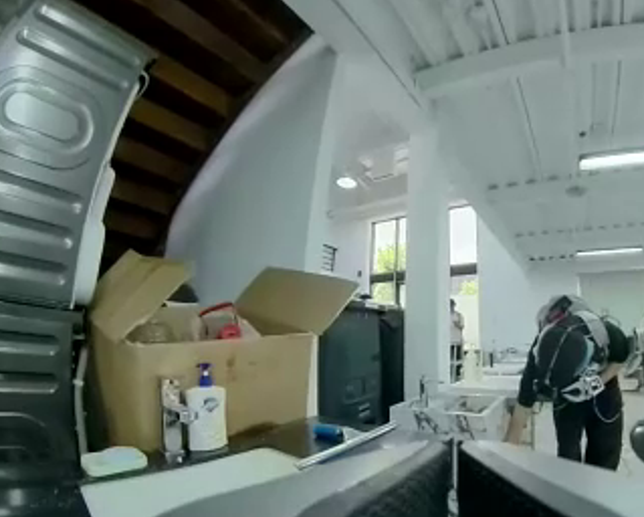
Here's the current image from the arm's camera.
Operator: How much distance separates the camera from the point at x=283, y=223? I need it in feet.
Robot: Looks like 5.0 ft.
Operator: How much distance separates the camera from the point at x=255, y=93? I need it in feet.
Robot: Looks like 6.1 ft.
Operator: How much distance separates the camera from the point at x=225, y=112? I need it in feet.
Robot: Looks like 6.3 ft.
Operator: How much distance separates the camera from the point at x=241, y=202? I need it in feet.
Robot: Looks like 6.2 ft.
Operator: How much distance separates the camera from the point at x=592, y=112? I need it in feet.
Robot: Looks like 5.4 ft.
